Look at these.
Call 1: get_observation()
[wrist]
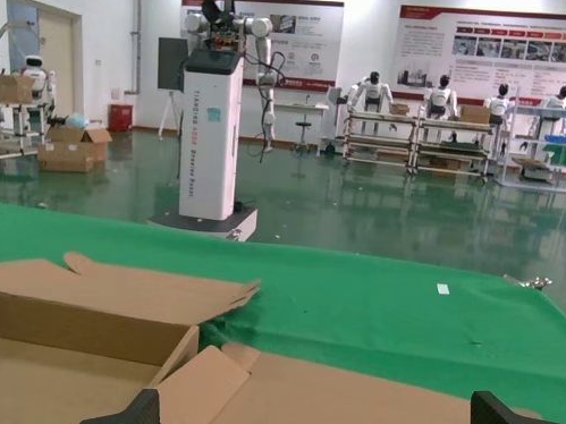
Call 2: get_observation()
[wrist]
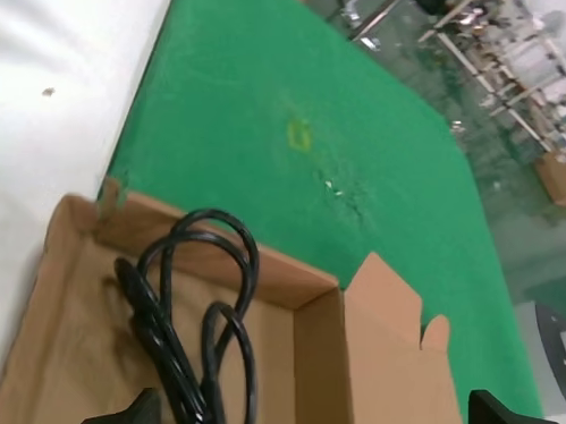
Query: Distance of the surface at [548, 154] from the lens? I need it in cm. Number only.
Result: 463
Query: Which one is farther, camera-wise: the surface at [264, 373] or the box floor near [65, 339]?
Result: surface at [264, 373]
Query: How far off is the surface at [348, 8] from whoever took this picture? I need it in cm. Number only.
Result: 313
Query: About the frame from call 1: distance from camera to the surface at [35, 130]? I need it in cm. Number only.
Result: 520
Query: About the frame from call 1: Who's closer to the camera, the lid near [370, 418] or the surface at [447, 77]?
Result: lid near [370, 418]
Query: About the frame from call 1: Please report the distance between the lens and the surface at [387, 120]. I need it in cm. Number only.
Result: 607
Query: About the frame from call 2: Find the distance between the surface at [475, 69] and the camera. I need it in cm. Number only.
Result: 456
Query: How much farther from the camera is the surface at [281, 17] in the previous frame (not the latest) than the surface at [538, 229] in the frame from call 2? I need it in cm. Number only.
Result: 272
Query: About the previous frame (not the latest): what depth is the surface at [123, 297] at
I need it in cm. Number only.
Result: 54
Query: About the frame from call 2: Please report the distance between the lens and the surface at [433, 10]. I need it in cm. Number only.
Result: 206
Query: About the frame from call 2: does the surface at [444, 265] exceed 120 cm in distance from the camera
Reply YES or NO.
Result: NO.
